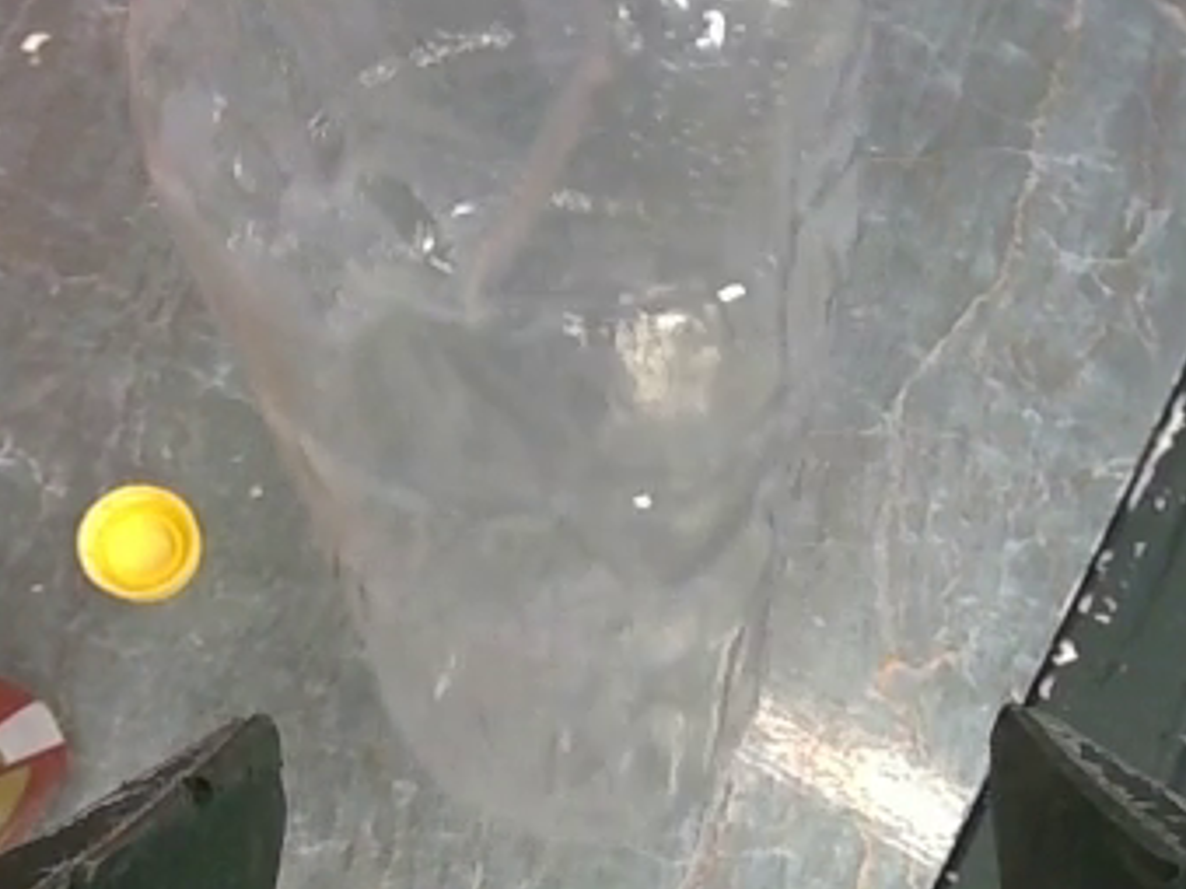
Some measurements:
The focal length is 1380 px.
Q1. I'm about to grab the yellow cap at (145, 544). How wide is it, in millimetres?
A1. Measured across, the yellow cap at (145, 544) comes to 32 millimetres.

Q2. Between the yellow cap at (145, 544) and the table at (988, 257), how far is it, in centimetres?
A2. From the table at (988, 257) to the yellow cap at (145, 544) it is 26.6 centimetres.

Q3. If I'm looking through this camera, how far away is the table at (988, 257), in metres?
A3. The table at (988, 257) is at a depth of 0.431 metres.

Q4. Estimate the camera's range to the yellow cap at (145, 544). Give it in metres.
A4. The camera is separated from the yellow cap at (145, 544) by 0.365 metres.

